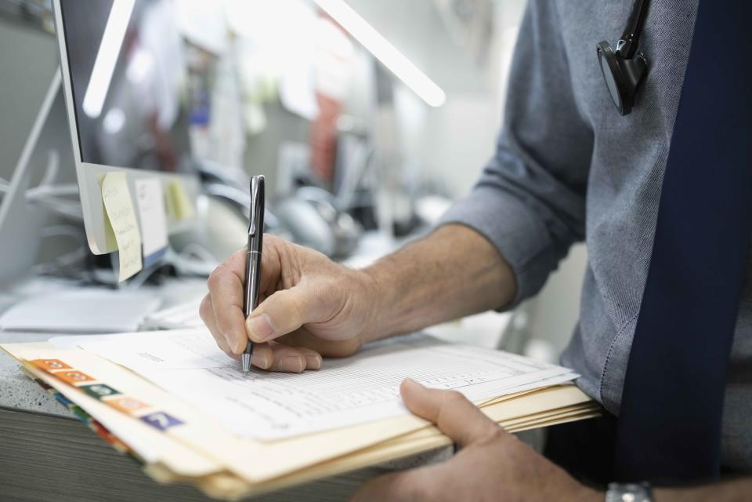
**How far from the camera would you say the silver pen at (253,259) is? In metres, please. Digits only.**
0.484

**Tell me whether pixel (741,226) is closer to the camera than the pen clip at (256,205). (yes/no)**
Yes.

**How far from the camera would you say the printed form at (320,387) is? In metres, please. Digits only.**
0.448

